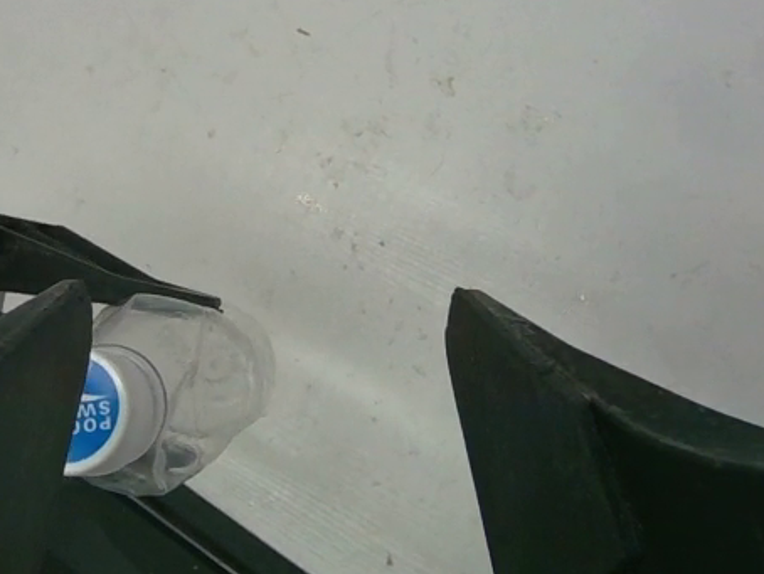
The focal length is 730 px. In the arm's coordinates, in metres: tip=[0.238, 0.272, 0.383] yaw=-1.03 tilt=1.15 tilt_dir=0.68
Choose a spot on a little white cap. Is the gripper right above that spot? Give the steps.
Little white cap: pixel (120, 421)
Spot straight below the gripper: (443, 361)
Error right in the image ~ -0.041 m
Error up in the image ~ -0.027 m
Image right, in the arm's axes = (cos(yaw), sin(yaw)) = (cos(-1.03), sin(-1.03)) = (0.515, -0.857)
Image up, in the arm's axes = (-sin(yaw), cos(yaw)) = (0.857, 0.515)
Move = error right * image right + error up * image up = -0.041 * (0.515, -0.857) + (-0.027) * (0.857, 0.515) = (-0.044, 0.021) m
Goal = tip + move = (0.238, 0.272) + (-0.044, 0.021) = (0.194, 0.293) m
Length of the move = sqrt((-0.044)**2 + 0.021**2) = 0.049 m
Lined up (within 0.02 m)? 0.049 >= 0.02, so no
